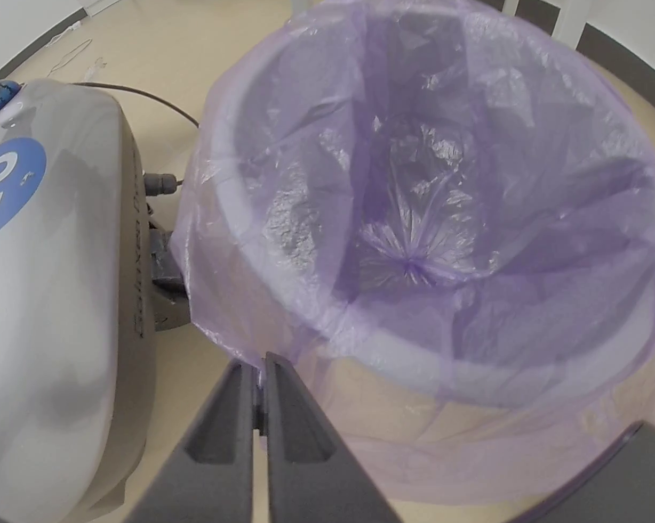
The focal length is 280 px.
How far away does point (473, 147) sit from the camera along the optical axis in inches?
7.20

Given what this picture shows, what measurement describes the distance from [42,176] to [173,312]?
17.4 cm

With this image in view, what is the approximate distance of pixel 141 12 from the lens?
2.698 feet

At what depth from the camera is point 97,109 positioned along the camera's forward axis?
5.56 inches

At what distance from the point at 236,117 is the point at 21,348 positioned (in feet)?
0.45

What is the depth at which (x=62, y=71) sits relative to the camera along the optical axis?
0.66m

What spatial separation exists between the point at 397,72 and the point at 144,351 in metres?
0.23

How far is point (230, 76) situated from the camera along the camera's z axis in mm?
109

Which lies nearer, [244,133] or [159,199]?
[244,133]

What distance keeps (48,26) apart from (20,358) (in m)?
2.84

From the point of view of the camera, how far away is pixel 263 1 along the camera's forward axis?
2.227ft

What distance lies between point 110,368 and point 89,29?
2.10 meters

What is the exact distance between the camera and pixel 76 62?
674mm

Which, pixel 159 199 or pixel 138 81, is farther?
pixel 138 81

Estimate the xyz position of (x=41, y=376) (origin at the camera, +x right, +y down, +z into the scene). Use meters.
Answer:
(-0.109, 0.054, 0.071)

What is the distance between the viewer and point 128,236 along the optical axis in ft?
0.43

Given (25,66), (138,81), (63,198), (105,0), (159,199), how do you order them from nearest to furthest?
1. (63,198)
2. (159,199)
3. (138,81)
4. (25,66)
5. (105,0)

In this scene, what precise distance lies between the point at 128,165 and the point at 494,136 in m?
0.26

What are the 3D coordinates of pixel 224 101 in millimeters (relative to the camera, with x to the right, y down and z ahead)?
(-42, -70, 101)

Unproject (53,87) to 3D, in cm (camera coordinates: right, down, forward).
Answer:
(-23.8, -15.1, 13.4)

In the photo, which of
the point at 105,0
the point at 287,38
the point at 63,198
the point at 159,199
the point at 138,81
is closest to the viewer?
the point at 63,198

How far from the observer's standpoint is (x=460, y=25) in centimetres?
14.4

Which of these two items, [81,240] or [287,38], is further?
[287,38]
